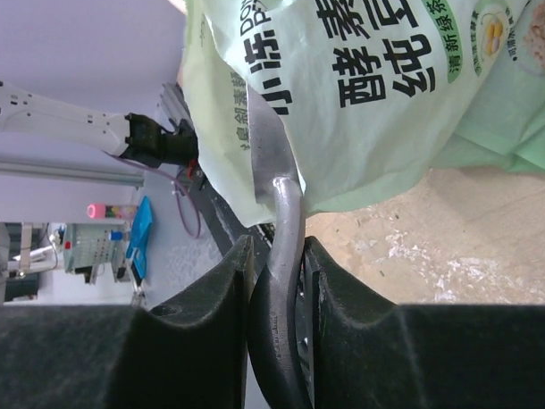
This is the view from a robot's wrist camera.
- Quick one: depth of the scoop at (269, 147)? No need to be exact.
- approximately 14 cm
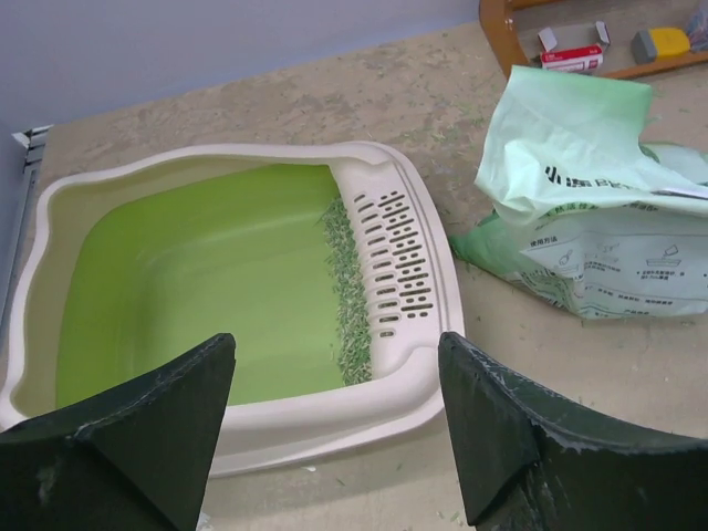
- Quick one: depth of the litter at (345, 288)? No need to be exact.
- approximately 45 cm
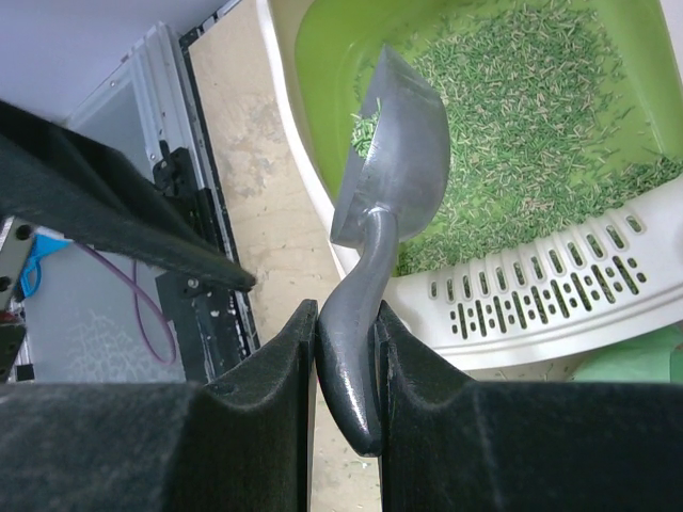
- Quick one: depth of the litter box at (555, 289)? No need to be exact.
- approximately 27 cm
